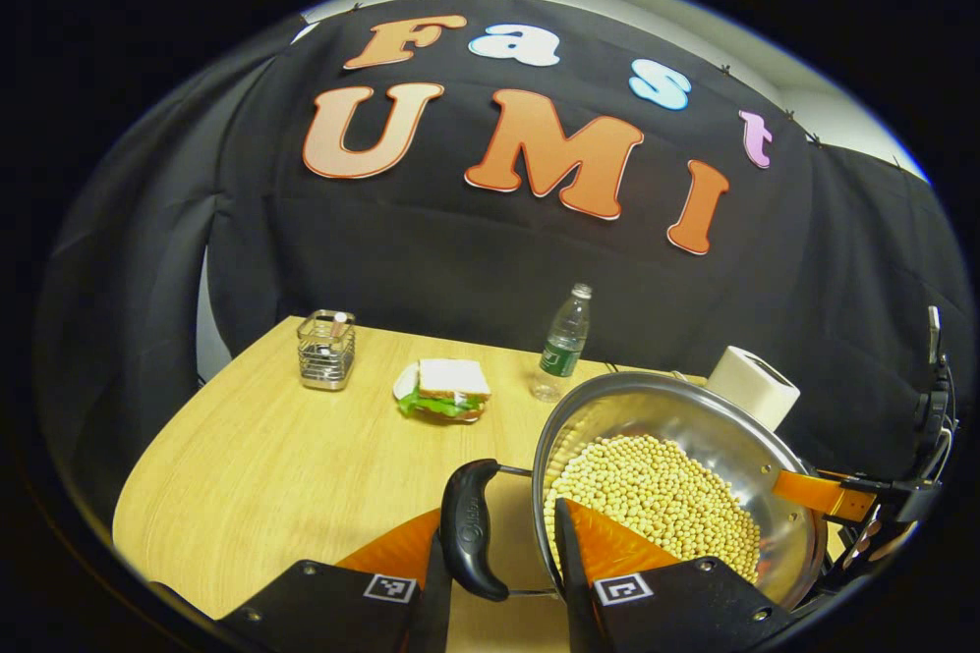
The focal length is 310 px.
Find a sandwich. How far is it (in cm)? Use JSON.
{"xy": [448, 393], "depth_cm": 43.0}
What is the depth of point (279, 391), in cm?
38.1
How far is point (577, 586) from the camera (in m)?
0.071
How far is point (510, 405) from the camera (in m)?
0.515
